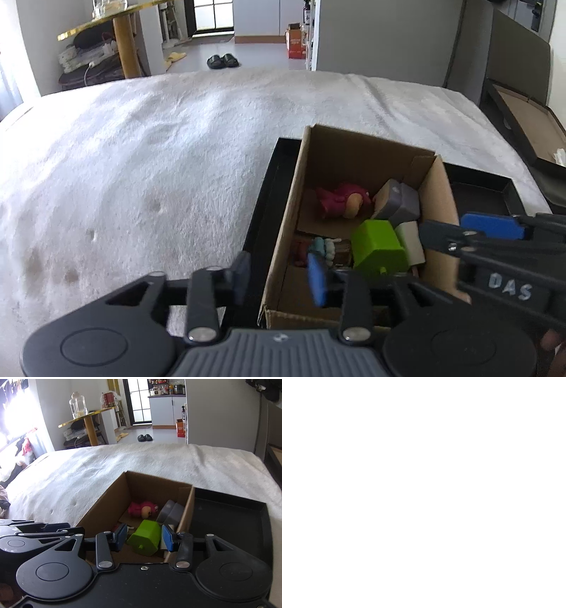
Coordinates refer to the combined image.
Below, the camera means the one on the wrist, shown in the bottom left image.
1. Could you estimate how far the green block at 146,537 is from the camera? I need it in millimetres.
approximately 200 mm
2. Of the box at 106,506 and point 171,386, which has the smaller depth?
the box at 106,506
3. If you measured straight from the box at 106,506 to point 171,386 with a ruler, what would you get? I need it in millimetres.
approximately 2948 mm
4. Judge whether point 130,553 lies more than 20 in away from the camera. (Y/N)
N
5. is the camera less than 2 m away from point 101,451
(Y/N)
Y
